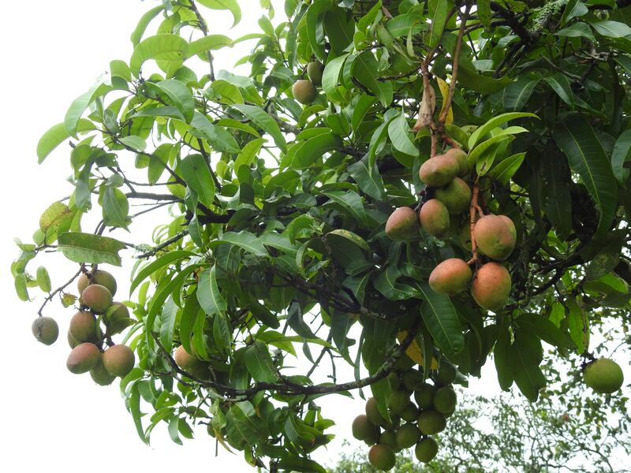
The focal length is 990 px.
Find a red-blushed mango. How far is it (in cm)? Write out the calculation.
Pixel: (491, 286)
Edges: (489, 310), (493, 262)
Size in the image = √((493 - 489)² + (310 - 262)²) = 48 px
Actual size ≈ 7.1 cm
Distance = focal length × actual size / size in the image = 990 × 7.1 / 48 = 146.4 cm
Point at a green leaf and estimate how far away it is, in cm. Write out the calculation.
Pixel: (589, 165)
Edges: (569, 117), (608, 229)
Size in the image = √((608 - 569)² + (229 - 117)²) = 119 px
Actual size ≈ 22.1 cm
Distance = focal length × actual size / size in the image = 990 × 22.1 / 119 = 183.9 cm
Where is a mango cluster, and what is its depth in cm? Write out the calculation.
Pixel: (447, 224)
Edges: (423, 162), (498, 309)
Size in the image = √((498 - 423)² + (309 - 162)²) = 165 px
Actual size ≈ 25.2 cm
Distance = focal length × actual size / size in the image = 990 × 25.2 / 165 = 151.2 cm
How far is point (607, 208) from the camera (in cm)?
180.0
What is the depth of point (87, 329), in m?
2.081
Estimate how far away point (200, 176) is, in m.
2.019
